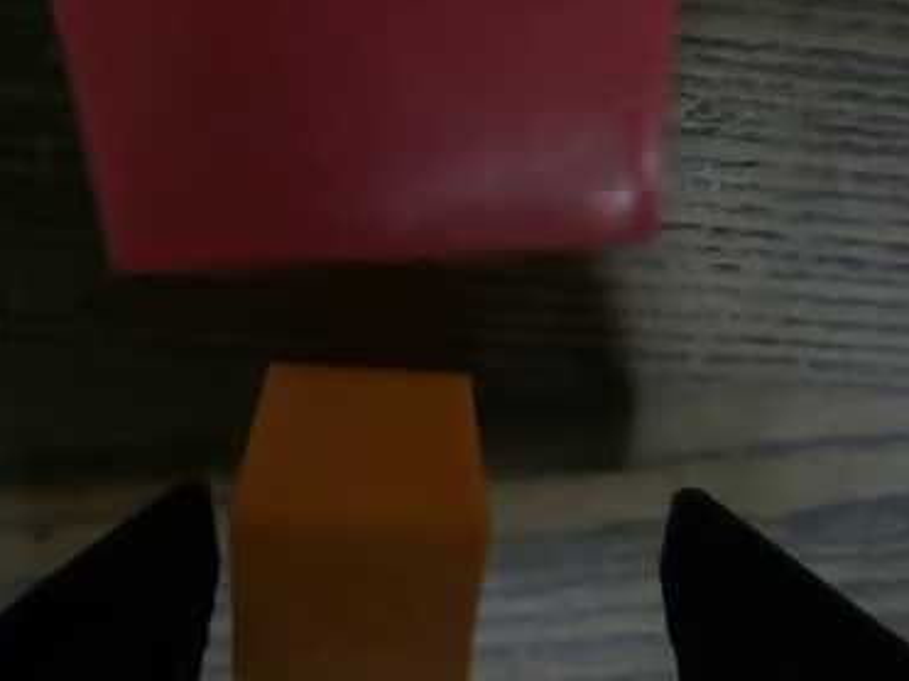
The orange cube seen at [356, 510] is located 2.1 cm from the end effector's fingertips.
